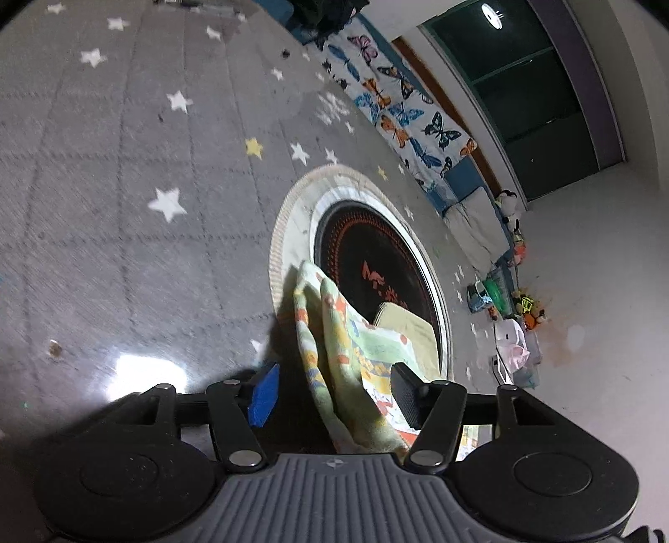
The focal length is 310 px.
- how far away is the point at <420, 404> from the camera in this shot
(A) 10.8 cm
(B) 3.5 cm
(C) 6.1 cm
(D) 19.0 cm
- A
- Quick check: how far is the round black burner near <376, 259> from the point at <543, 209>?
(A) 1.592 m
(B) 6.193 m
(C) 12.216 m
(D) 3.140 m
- D
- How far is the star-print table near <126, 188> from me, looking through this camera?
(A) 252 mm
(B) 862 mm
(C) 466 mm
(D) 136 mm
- D
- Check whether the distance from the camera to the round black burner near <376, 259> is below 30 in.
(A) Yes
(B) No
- A
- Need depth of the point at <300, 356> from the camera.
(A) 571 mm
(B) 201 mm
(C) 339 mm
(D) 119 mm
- B
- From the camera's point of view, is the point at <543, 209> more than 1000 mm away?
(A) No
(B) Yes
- B
